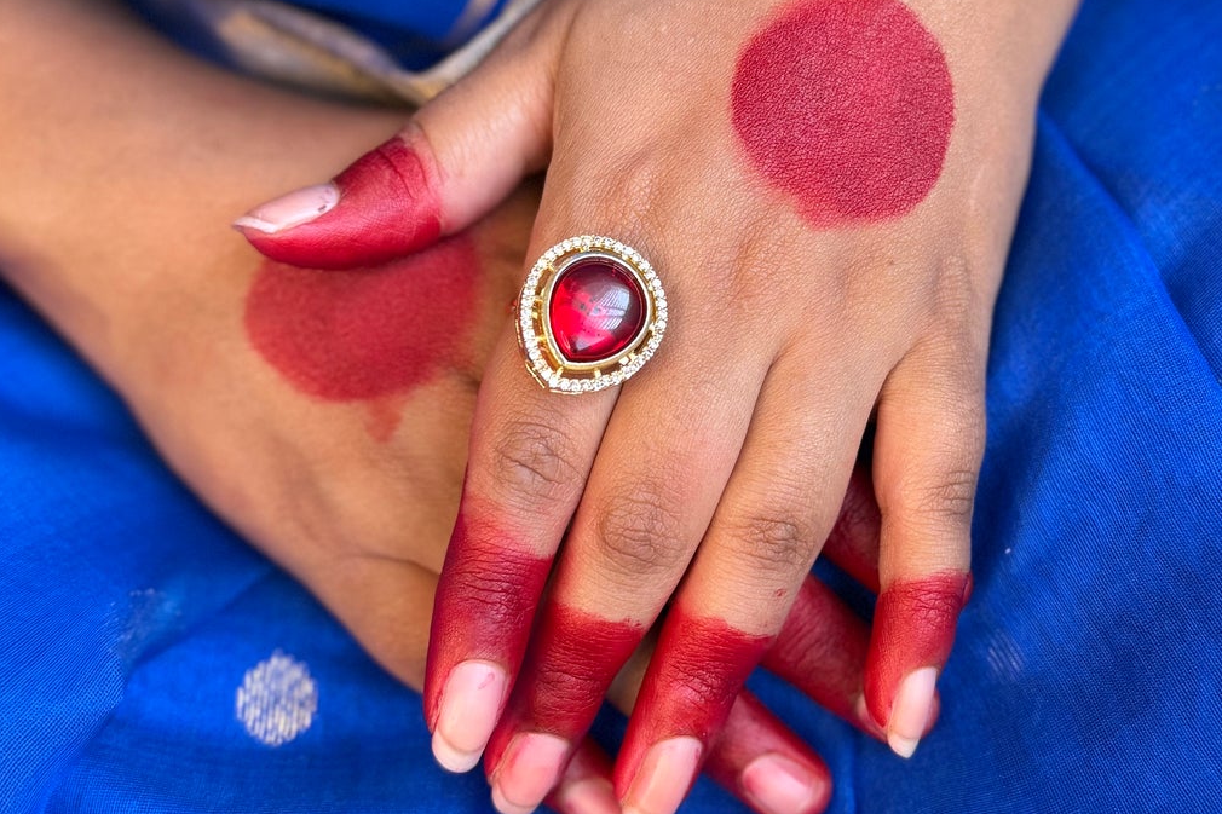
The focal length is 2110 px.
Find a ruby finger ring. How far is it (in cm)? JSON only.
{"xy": [589, 315], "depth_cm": 30.3}
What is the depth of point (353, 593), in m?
0.326
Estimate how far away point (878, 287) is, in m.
0.309
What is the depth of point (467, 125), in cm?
32.1
